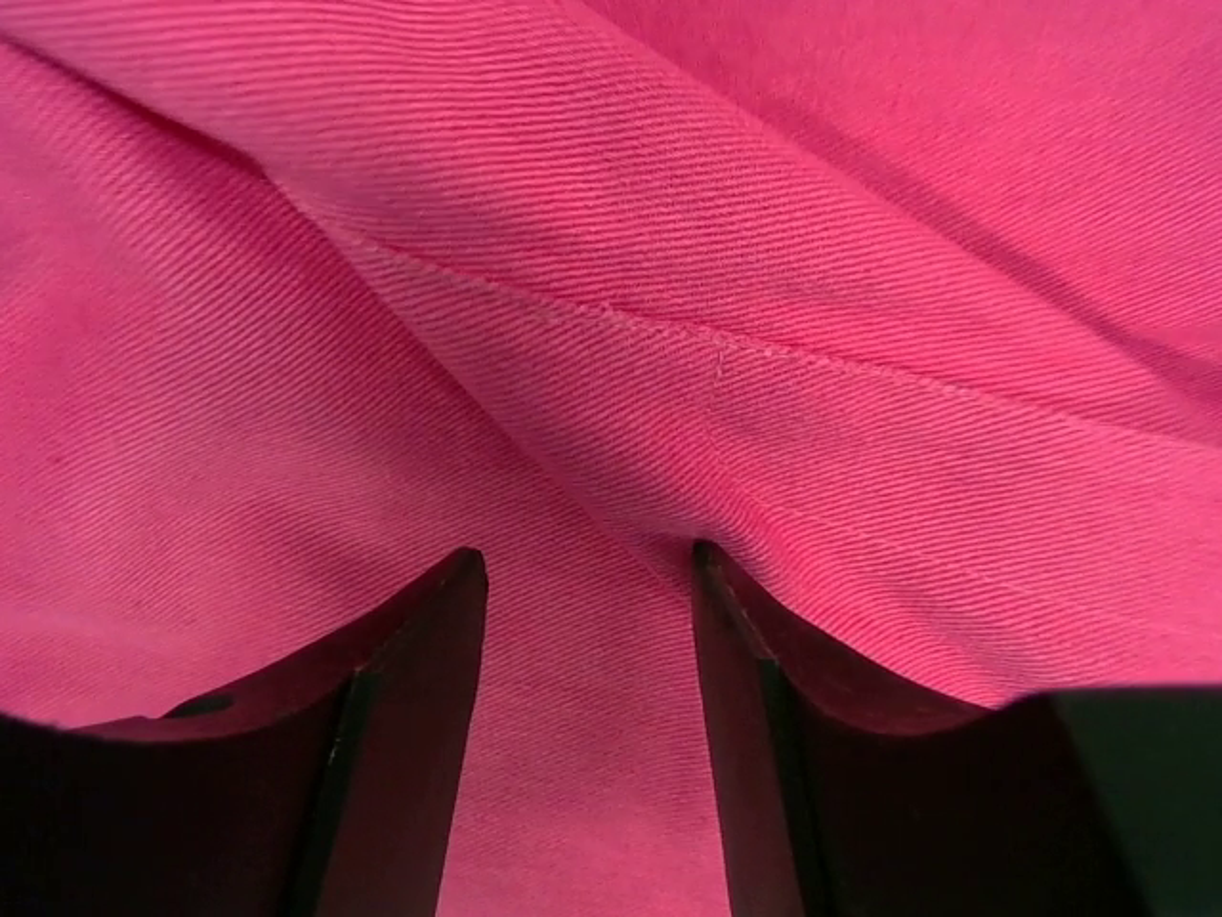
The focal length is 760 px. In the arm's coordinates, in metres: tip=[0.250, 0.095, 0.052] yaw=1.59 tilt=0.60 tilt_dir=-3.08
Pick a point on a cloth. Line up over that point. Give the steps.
Cloth: pixel (829, 287)
Where the gripper would land: (592, 536)
Gap right in the image ≈ 0.045 m
Gap up in the image ≈ 0.052 m
Image right, in the arm's axes = (cos(yaw), sin(yaw)) = (cos(1.59), sin(1.59)) = (-0.019, 1.000)
Image up, in the arm's axes = (-sin(yaw), cos(yaw)) = (-1.000, -0.019)
Move = gap right · image right + gap up · image up = 0.045 · (-0.019, 1.000) + 0.052 · (-1.000, -0.019) = (-0.053, 0.044) m
Goal = tip + move = (0.250, 0.095) + (-0.053, 0.044) = (0.197, 0.139) m
Length of the move = √((-0.053)² + 0.044²) = 0.069 m
Already lined up (within 0.02 m)? 0.069 ≥ 0.02, so no
